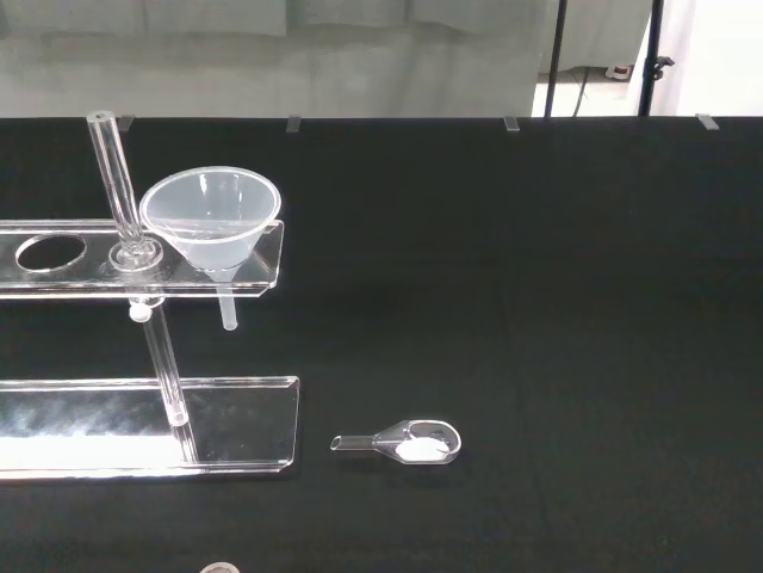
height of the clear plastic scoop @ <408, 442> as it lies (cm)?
2 centimeters
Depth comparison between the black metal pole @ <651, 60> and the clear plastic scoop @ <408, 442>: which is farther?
The black metal pole
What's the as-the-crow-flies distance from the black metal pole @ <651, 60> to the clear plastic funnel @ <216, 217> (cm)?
102 centimeters
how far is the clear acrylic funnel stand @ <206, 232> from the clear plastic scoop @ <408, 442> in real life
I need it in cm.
24 centimeters
